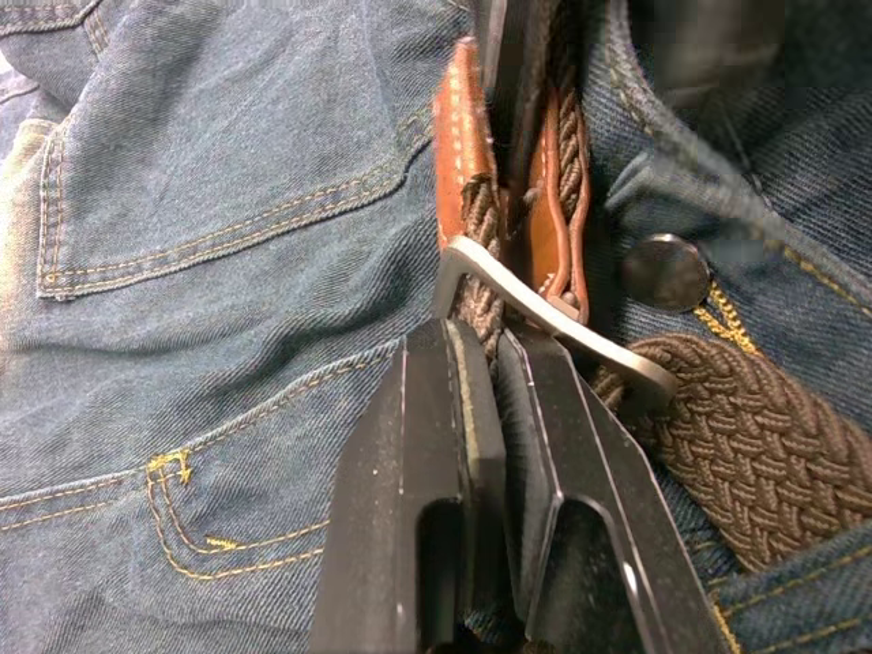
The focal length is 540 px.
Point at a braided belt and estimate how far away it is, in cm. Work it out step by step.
Pixel: (763, 438)
Opposite edges: (683, 485), (803, 388)
Size in pixels = √((803 − 683)² + (485 − 388)²) = 154 px
Real size ≈ 2.4 cm
Depth = focal length × real size / size in pixels = 540 × 2.4 / 154 = 8.4 cm
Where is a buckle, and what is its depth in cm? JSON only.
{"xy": [545, 307], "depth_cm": 7.9}
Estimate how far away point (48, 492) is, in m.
0.173
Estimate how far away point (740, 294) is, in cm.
9.2
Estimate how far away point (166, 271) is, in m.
0.188
